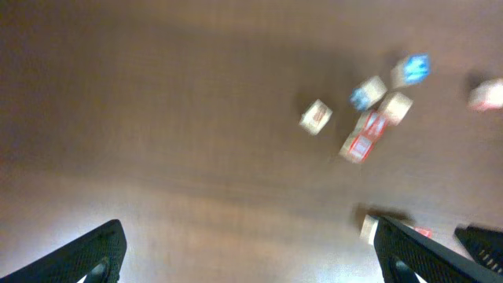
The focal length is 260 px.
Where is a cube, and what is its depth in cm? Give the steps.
Position in the image: (317, 115)
Opposite edges: (307, 110), (324, 124)
Span in pixels = √((324 − 307)² + (124 − 110)²) = 22 px
Real span ≈ 3.4 cm
Depth = focal length × real span / span in pixels = 260 × 3.4 / 22 = 40.2 cm
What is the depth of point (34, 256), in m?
0.403
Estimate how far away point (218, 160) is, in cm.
41.3
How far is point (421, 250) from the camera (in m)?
0.071
